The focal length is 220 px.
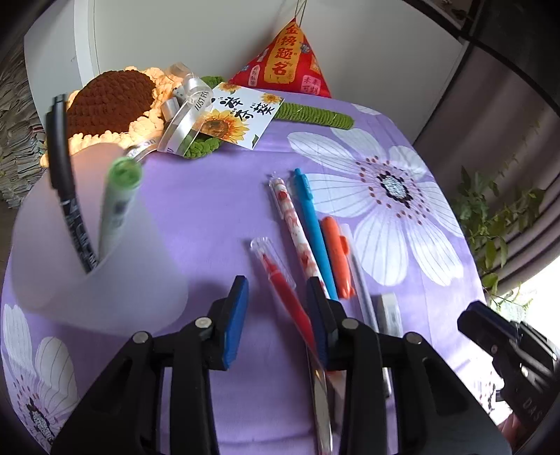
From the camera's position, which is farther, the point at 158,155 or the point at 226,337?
the point at 158,155

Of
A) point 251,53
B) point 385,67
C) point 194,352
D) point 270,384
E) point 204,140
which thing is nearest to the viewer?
point 194,352

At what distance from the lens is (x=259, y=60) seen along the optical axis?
0.34 meters

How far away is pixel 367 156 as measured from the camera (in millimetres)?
251

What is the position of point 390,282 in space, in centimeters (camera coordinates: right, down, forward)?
(9.4, 4.7, 16.4)

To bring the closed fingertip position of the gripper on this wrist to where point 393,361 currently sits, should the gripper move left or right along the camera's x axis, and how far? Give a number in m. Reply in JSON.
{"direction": "right", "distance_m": 0.042}

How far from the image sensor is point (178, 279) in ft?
0.41

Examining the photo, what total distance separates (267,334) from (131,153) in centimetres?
19.7

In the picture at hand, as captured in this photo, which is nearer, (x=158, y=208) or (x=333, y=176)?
(x=158, y=208)

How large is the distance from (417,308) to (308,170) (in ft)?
0.56

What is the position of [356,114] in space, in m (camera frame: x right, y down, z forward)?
(0.130, -0.197, 0.318)

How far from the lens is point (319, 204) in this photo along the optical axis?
194 millimetres

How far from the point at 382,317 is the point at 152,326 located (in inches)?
6.29

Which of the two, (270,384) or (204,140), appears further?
(204,140)

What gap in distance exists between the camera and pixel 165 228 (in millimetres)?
153

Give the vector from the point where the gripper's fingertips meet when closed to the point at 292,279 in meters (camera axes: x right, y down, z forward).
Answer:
(0.008, 0.002, 0.020)

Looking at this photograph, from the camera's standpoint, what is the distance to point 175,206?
164 mm

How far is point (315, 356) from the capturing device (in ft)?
0.39

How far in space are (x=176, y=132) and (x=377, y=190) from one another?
21.4 centimetres

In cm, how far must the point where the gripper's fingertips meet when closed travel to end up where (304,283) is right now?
2.7

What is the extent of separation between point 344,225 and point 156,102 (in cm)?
23.8

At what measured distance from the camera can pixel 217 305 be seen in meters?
0.09

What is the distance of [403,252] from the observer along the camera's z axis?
0.18m

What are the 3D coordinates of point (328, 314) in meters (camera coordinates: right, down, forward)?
(0.020, 0.037, 0.085)

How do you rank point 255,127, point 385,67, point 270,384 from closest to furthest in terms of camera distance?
point 270,384 < point 255,127 < point 385,67

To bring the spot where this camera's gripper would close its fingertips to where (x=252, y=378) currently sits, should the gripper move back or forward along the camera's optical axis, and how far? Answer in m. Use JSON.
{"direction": "back", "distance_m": 0.021}

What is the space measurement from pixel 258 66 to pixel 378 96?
39.4 cm
